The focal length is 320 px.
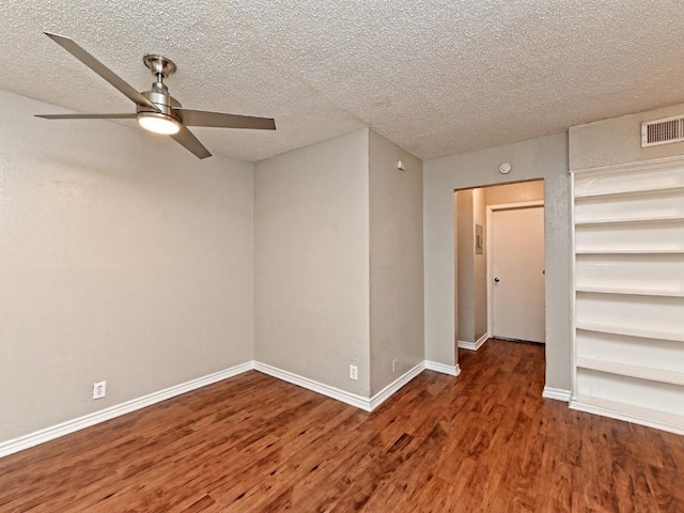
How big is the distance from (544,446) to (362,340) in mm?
1502

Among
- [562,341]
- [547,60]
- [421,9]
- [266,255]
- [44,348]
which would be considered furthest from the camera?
[266,255]

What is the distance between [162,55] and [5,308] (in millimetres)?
2018

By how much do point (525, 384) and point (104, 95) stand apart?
449 centimetres

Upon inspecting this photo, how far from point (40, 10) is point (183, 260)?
81.4 inches

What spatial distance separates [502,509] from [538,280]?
3.79 meters

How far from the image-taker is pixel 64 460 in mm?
2113

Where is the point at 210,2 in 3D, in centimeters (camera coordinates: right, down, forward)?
(-59, -114, 143)

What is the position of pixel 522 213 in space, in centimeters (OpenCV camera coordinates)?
(274, -66, 484)

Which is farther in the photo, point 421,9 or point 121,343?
point 121,343

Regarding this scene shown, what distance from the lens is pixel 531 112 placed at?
100 inches

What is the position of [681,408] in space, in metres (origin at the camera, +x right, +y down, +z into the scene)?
(2.64, 1.18, 2.47)

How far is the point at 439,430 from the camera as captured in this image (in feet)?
8.10

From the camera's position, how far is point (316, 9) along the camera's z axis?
146cm

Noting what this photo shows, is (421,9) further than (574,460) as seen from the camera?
No

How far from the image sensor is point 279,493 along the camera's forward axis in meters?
1.83

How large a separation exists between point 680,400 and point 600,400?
0.51 metres

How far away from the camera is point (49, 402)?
235cm

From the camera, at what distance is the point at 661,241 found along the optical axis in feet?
8.54

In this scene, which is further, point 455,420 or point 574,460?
point 455,420

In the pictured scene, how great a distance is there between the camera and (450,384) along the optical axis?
3338mm

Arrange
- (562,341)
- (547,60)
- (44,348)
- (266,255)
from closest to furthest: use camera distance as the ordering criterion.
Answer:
(547,60) < (44,348) < (562,341) < (266,255)

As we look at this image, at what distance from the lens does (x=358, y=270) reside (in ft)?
9.41
